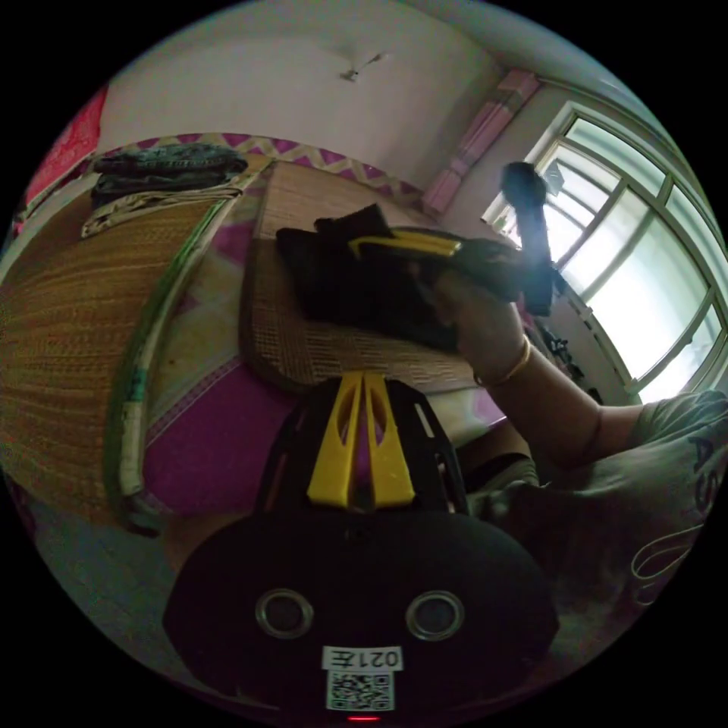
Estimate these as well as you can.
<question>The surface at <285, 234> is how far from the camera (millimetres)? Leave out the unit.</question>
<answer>329</answer>
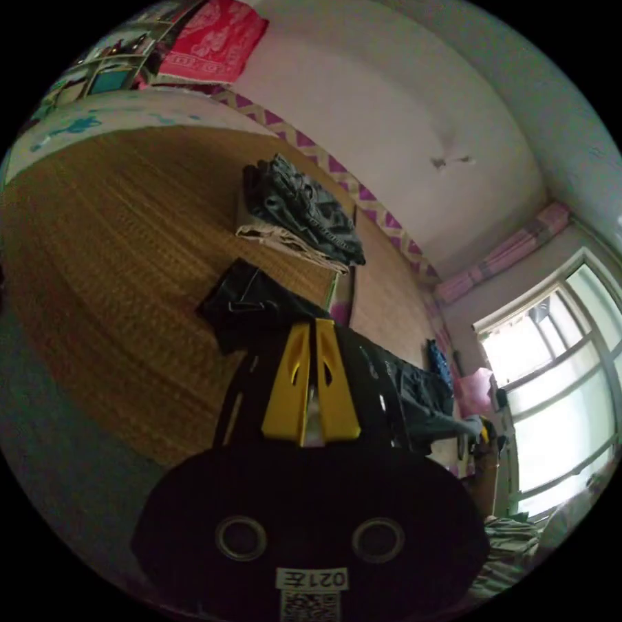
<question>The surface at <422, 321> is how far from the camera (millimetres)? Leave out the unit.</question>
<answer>1214</answer>
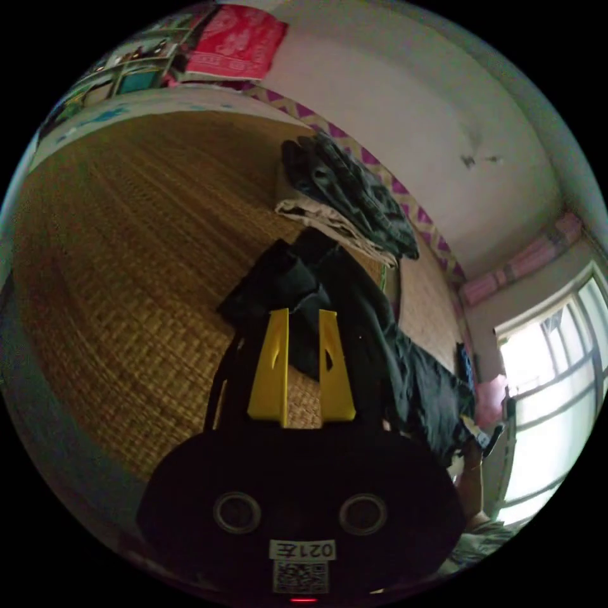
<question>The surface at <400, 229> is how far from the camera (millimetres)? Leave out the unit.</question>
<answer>416</answer>
